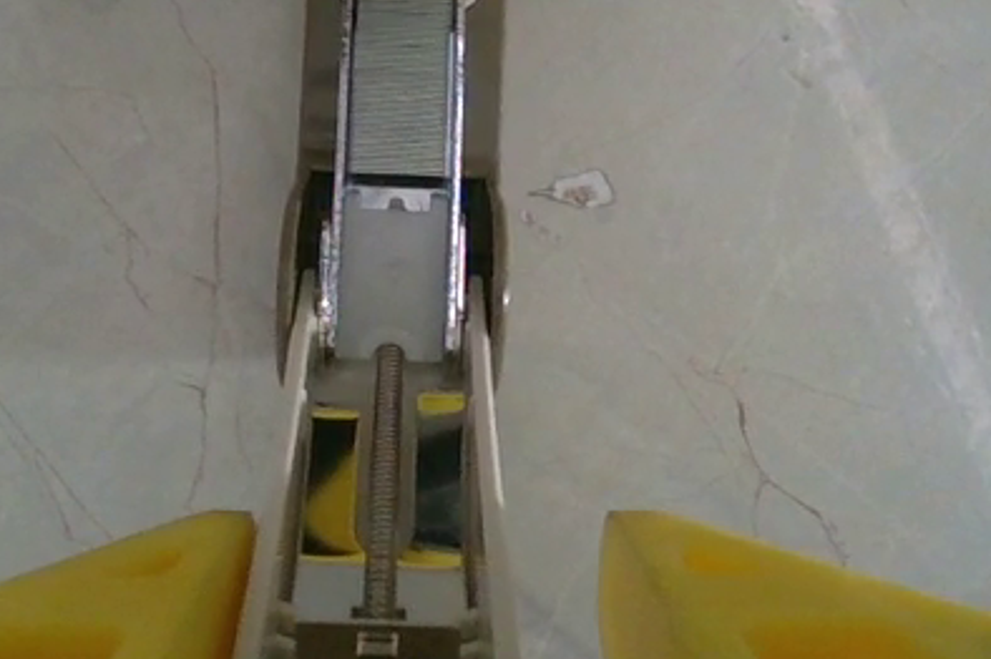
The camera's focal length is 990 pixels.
Compute the distance from the fingertips to the beige stapler at <393, 343>. (in cm) Answer in JSON. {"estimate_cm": 3}
The gripper tips — how far from the tiny scrap at <582, 192>? (in cm) Answer in JSON. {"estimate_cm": 6}
